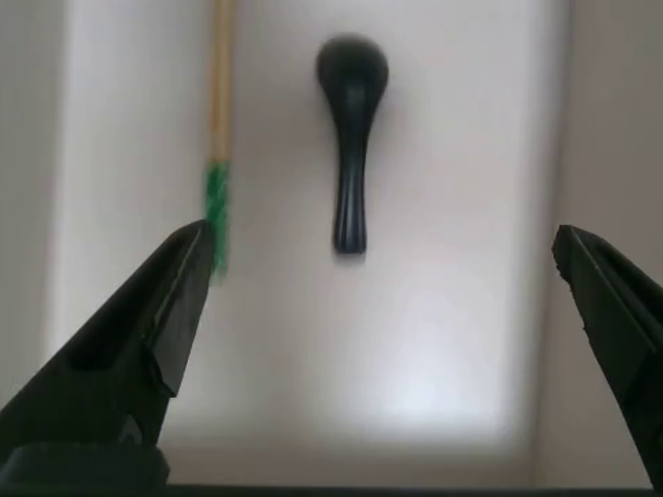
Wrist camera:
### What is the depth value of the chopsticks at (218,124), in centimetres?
Approximately 29.8 cm.

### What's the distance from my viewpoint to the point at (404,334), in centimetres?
I'd estimate 32.3 cm.

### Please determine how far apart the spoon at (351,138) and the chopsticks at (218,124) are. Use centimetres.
Roughly 8.7 cm.

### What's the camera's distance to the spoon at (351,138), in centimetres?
Roughly 29.5 cm.

